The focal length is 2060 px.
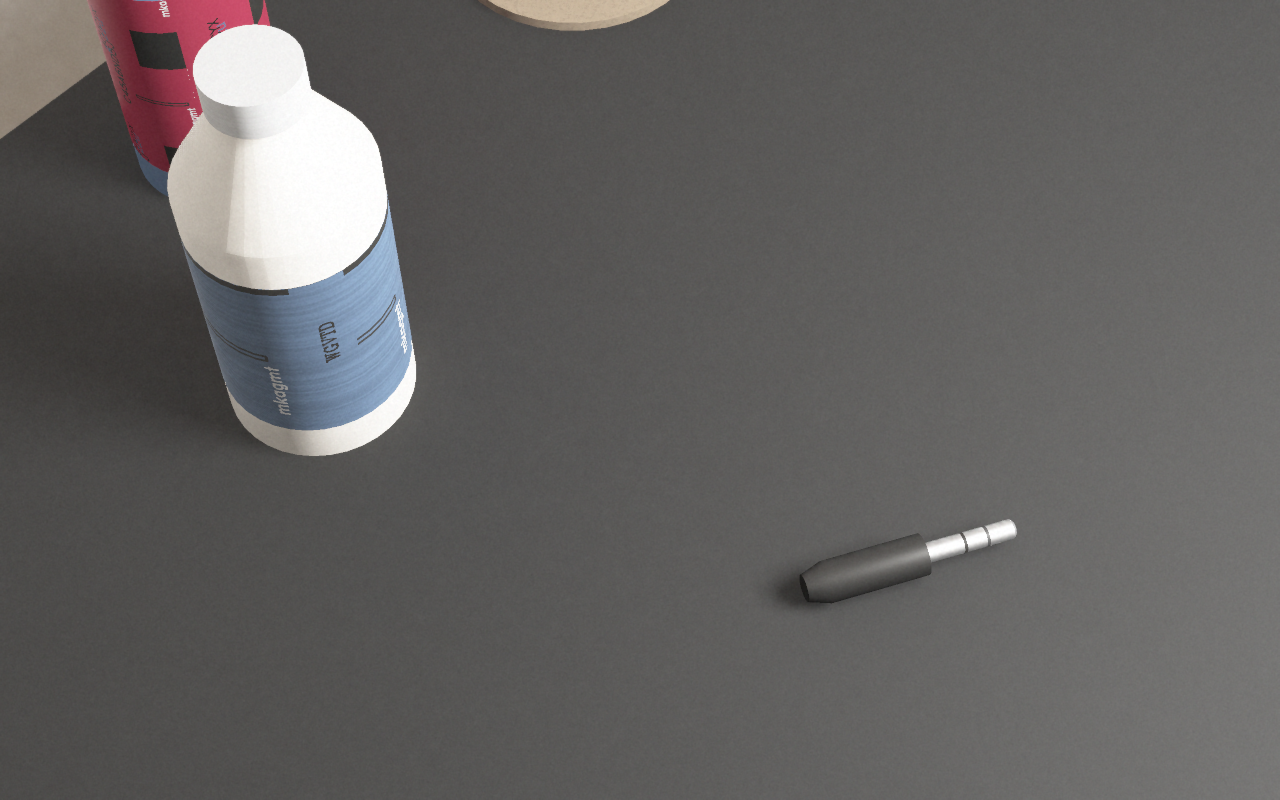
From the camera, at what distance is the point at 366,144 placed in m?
0.59

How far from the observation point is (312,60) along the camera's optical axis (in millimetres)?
757

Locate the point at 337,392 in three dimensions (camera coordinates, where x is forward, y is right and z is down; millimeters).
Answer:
(635, -93, -2)

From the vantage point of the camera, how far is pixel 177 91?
2.202 ft

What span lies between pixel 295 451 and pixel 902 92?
257 mm

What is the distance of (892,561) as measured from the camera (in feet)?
2.04

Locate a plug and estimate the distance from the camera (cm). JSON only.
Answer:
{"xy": [893, 562], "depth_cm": 62.3}

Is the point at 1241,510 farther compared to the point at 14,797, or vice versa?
the point at 1241,510

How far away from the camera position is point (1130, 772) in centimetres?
59.7

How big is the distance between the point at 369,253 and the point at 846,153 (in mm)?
206

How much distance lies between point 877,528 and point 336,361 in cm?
17.5

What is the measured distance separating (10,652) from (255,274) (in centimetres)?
14.4

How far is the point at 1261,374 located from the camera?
67.6 cm

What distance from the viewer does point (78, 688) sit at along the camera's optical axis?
2.018 feet

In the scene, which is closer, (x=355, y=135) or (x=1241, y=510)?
(x=355, y=135)

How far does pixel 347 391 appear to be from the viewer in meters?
0.64

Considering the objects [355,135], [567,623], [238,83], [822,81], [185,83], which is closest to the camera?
[238,83]

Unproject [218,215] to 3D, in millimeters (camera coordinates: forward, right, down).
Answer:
(573, -117, -51)
